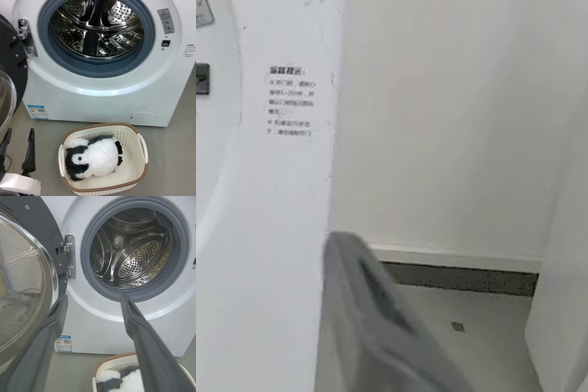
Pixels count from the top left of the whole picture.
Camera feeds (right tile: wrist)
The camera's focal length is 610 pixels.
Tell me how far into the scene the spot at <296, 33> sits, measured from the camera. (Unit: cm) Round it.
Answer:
37 cm
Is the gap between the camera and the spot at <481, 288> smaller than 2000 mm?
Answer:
yes
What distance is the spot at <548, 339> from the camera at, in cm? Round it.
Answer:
85 cm
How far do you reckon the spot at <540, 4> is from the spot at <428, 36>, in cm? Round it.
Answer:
14 cm
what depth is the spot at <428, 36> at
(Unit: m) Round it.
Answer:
0.88 m
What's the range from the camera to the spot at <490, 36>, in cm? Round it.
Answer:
88 cm
